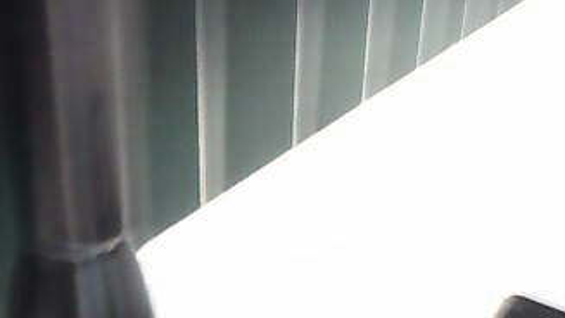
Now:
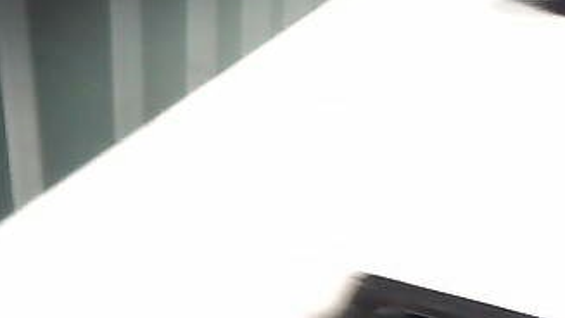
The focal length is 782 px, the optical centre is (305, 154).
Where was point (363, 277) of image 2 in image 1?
[520, 301]
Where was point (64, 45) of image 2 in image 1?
[254, 54]
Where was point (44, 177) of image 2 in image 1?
[226, 176]
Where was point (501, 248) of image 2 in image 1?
out of view
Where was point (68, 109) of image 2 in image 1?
[251, 113]
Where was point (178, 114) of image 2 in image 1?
[350, 121]
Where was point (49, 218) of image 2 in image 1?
[226, 214]
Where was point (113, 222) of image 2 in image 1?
[282, 221]
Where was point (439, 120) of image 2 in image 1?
out of view
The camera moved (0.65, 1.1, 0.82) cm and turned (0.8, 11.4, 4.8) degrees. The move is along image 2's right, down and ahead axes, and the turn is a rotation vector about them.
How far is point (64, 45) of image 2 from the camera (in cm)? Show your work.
Same point in image 1: (254, 54)
Lens distortion: small
Corrected for the turn = (254, 54) rotated by (-0.8, -11.4, -4.8) degrees = (86, 73)
Shift in y = 73 - 45 = 28 px
Pixels from centre = 73 - 154 = -81 px
Depth = (focal length · move down - pixels from centre · move ahead) / shift = (782 · 1.1 - (-81) · 0.82) / 28 = (860.2 - (-66.42)) / 28 = 926.62 / 28 = 33.1 cm
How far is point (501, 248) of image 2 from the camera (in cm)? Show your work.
Same point in image 1: out of view, so can't triangulate
Estimated depth ≈ 43.9 cm
